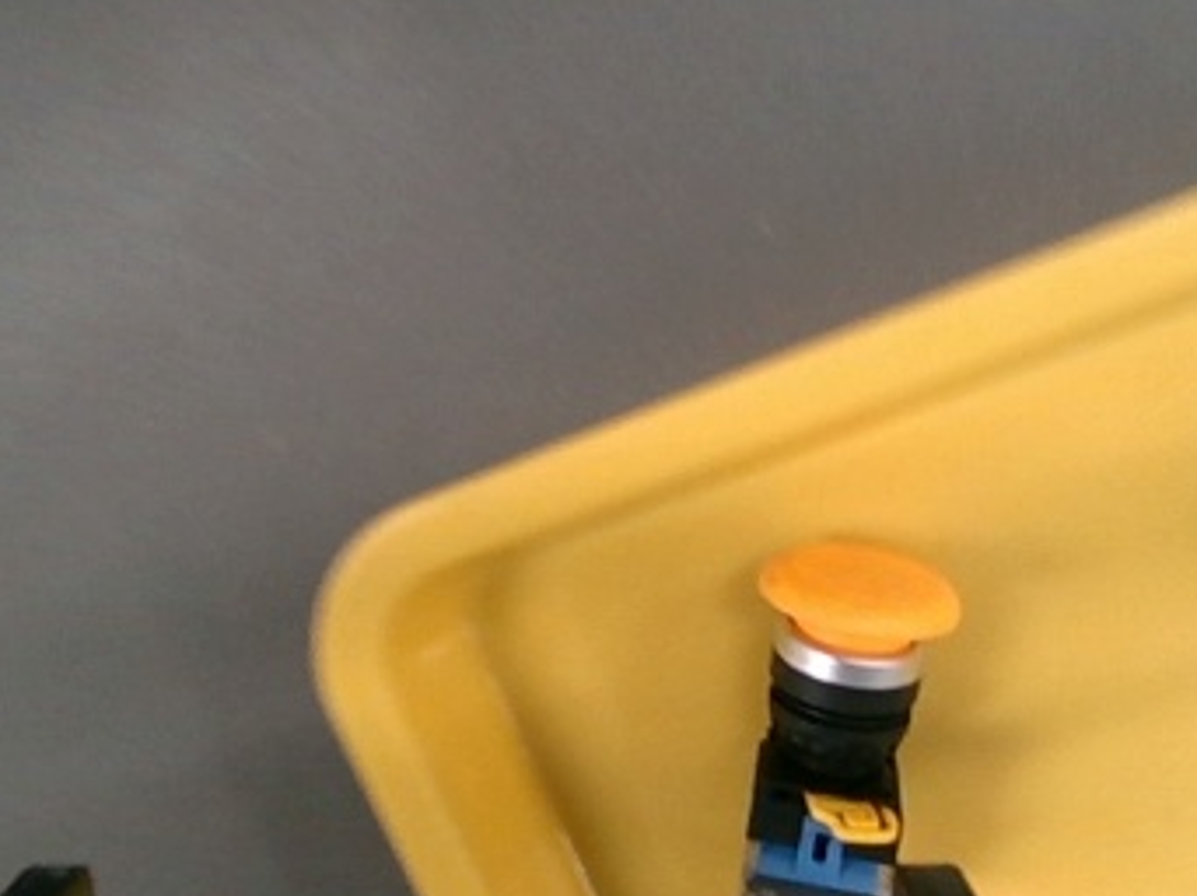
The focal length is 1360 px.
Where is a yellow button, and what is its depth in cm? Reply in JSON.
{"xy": [869, 603], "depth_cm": 25.4}
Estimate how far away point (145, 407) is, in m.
0.312
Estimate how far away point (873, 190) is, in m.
0.268
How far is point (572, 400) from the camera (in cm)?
29.1
